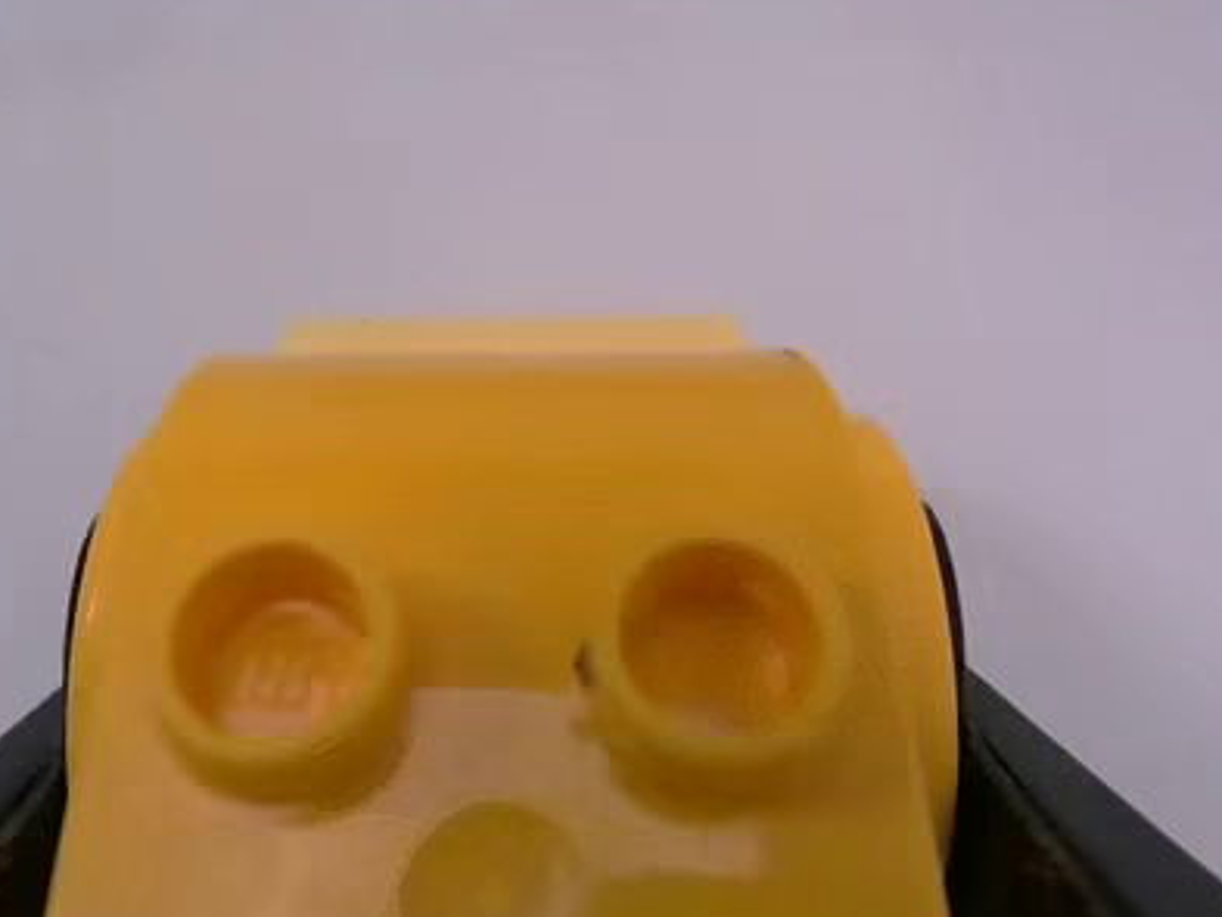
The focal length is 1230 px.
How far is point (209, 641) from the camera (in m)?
0.067
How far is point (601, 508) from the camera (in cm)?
7.1
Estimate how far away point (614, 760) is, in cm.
6.3
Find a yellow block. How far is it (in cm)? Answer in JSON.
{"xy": [514, 679], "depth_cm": 6.6}
